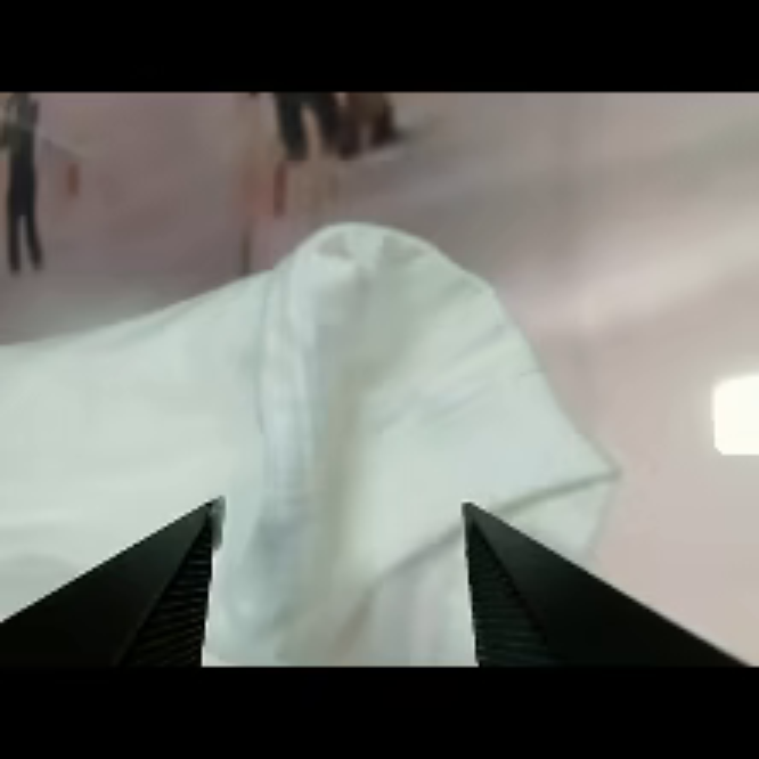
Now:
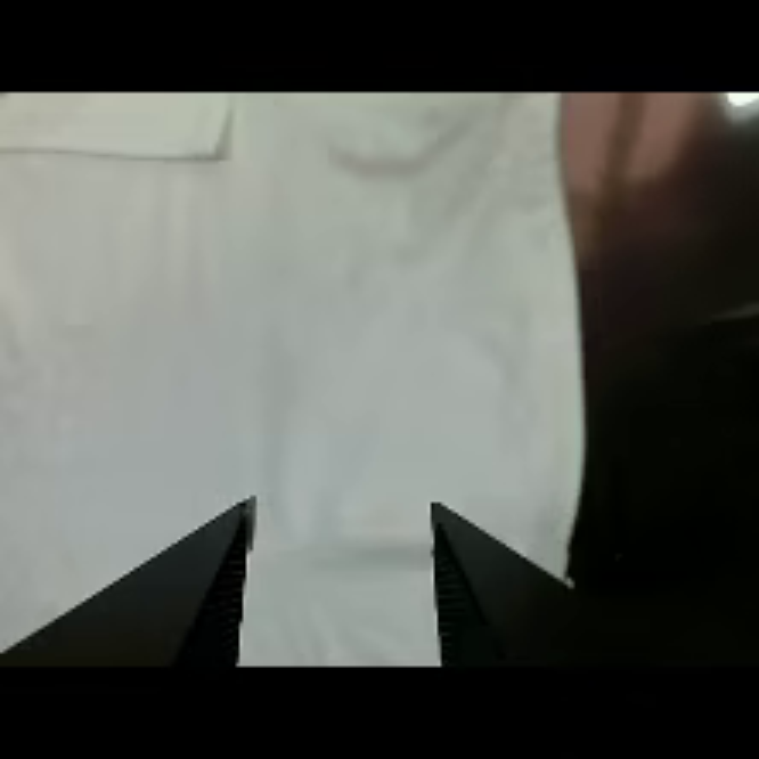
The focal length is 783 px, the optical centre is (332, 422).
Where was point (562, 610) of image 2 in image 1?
on the gripper
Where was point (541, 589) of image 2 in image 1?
on the gripper
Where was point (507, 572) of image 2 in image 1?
on the gripper
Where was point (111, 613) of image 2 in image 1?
on the gripper
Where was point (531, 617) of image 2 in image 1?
on the gripper
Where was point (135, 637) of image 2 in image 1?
on the gripper
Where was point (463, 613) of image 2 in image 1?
on the gripper
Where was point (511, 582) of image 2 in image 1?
on the gripper
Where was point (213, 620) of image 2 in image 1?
on the gripper
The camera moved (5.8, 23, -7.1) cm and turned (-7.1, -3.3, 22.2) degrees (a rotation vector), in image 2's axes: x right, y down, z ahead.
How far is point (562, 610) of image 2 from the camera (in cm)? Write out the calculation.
Match in image 1: it moves with the camera, so can't triangulate
Depth by eye ≈ 14.0 cm
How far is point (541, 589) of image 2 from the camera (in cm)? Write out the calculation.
Match in image 1: it moves with the camera, so can't triangulate
Depth by eye ≈ 15.2 cm
